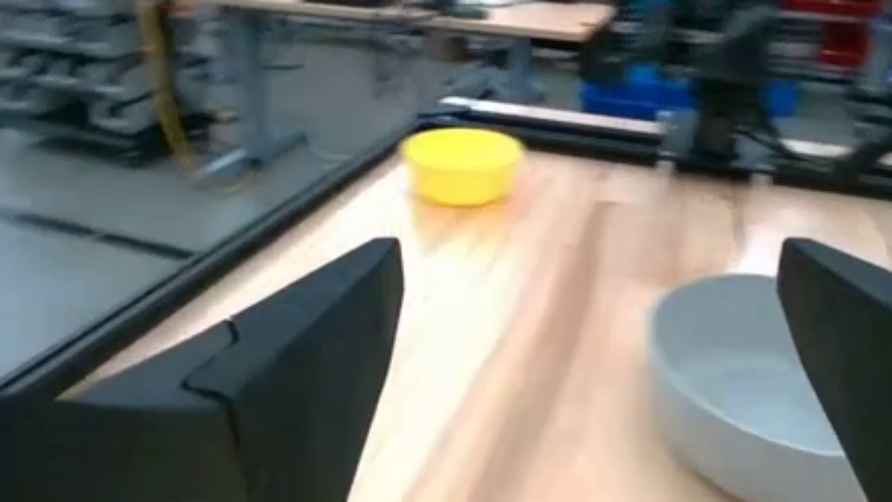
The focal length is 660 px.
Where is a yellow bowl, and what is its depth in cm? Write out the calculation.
Pixel: (457, 180)
Endpoints: (410, 167), (515, 167)
Apparent size = 515 − 410 = 105 px
Actual size ≈ 10.1 cm
Depth = focal length × actual size / apparent size = 660 × 10.1 / 105 = 63.5 cm
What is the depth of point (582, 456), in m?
0.348
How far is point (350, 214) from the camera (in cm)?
60.0
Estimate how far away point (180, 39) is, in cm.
271.6
